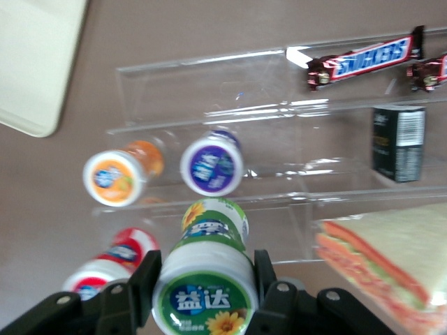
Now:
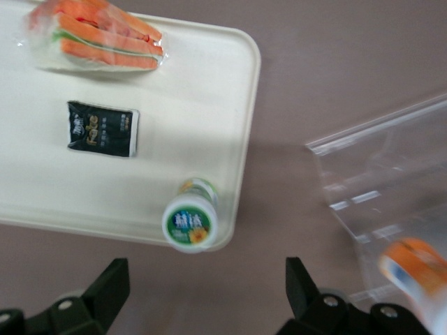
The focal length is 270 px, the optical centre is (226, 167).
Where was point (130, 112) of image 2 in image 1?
out of view
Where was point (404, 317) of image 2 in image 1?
on the gripper
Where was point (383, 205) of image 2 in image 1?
[183, 139]
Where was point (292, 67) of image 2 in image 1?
out of view
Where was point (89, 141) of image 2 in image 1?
out of view
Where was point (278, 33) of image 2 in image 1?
out of view
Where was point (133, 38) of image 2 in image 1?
out of view
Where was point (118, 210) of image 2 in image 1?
out of view
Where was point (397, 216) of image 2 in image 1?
hidden
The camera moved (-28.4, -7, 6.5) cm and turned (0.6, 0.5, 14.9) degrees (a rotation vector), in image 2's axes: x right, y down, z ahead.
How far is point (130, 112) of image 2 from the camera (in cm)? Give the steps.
Same point in image 1: out of view, so can't triangulate
Depth by eye: about 29.5 cm
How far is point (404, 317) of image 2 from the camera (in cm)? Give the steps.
Same point in image 1: it moves with the camera, so can't triangulate
Depth by eye: about 8.6 cm
